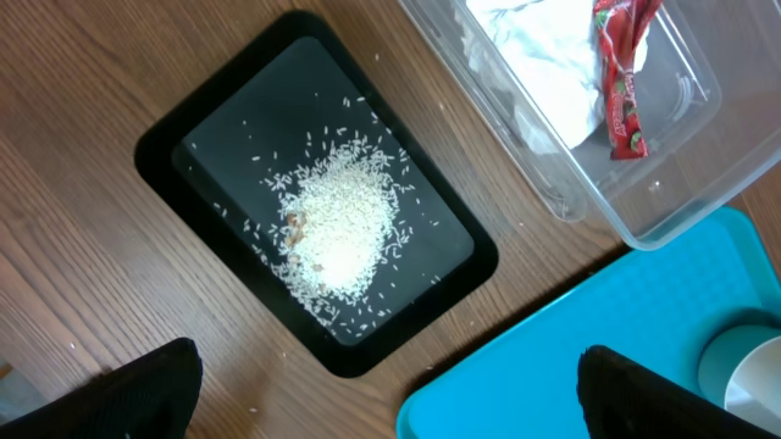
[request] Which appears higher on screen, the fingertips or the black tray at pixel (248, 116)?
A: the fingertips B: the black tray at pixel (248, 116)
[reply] B: the black tray at pixel (248, 116)
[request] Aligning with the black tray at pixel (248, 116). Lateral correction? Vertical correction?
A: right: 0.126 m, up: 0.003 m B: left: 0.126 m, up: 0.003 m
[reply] B: left: 0.126 m, up: 0.003 m
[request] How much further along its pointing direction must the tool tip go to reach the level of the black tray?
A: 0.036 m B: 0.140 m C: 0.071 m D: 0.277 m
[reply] D: 0.277 m
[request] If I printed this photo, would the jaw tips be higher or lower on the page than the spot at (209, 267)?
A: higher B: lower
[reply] B: lower
